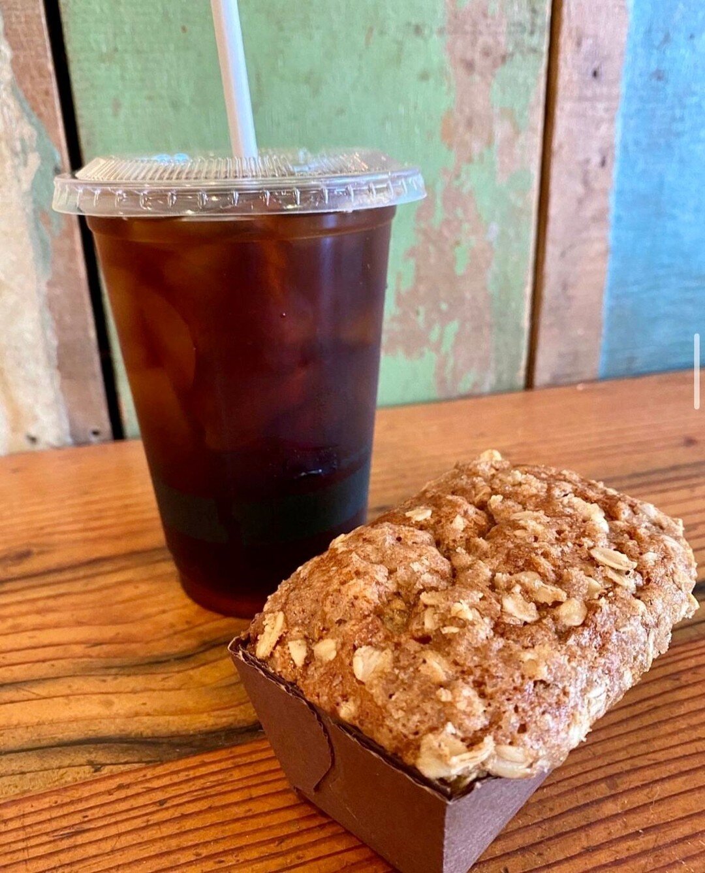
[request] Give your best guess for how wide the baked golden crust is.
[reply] 0.07 meters.
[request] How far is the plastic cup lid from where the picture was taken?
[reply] 0.26 meters.
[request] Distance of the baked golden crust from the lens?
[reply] 0.23 meters.
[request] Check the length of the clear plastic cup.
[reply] 0.13 meters.
